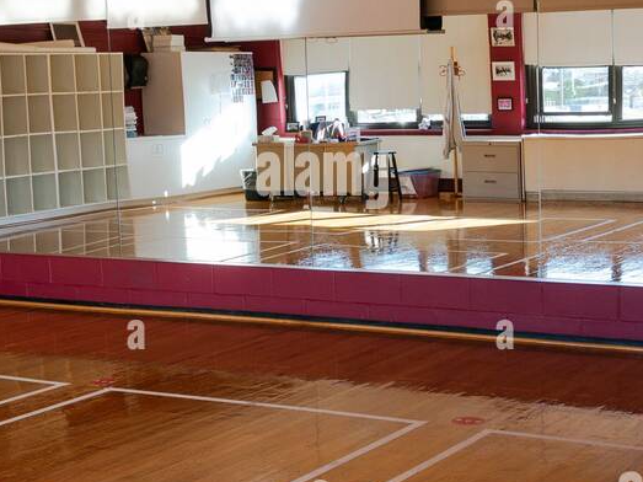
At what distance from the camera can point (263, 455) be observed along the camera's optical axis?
6.01 m

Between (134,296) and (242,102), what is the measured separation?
175cm

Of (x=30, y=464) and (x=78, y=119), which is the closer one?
(x=30, y=464)

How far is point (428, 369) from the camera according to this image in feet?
25.5

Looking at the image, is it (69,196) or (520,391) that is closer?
(520,391)

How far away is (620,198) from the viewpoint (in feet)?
29.2

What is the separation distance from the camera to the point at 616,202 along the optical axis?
8.84 metres

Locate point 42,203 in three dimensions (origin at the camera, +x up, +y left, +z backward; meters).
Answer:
(0.33, 2.49, -11.38)

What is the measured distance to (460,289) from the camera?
8587mm

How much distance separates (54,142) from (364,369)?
481cm

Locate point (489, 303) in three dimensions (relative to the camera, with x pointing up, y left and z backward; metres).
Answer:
(-0.41, -1.12, -8.50)

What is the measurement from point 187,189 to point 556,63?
10.6ft

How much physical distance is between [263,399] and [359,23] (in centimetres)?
324

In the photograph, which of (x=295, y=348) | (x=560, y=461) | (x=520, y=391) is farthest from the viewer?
(x=295, y=348)

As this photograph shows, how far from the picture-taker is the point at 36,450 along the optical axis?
6249 mm

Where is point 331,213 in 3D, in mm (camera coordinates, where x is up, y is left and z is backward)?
(214, -76, -9890)

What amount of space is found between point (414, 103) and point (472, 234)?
1094mm

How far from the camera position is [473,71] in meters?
9.45

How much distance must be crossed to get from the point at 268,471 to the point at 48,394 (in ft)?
7.12

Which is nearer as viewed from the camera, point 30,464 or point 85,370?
point 30,464

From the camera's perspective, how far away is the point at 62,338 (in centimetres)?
913

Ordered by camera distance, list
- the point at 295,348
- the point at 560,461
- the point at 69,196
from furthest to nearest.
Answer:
the point at 69,196
the point at 295,348
the point at 560,461

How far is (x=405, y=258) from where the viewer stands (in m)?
9.07
